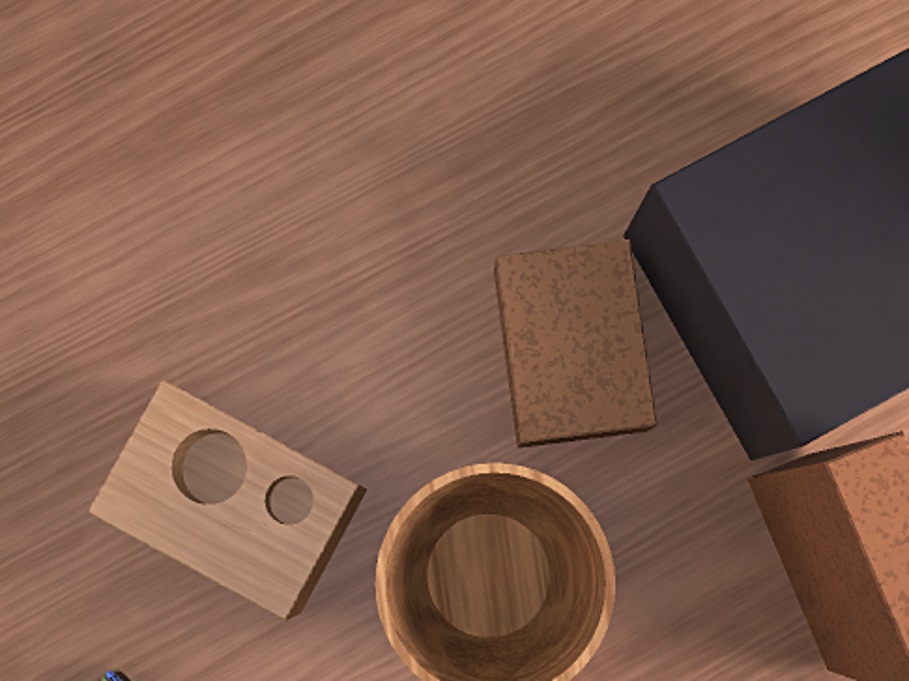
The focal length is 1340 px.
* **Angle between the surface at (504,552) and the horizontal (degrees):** 0
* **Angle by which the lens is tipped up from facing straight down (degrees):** 8
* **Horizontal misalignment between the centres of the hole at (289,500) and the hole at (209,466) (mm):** 29
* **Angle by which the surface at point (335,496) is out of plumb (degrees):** 89
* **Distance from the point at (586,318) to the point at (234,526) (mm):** 141
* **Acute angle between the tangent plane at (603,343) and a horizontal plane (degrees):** 0
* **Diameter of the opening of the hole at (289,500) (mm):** 16
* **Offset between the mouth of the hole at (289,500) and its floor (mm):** 12
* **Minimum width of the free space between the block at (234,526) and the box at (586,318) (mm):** 57
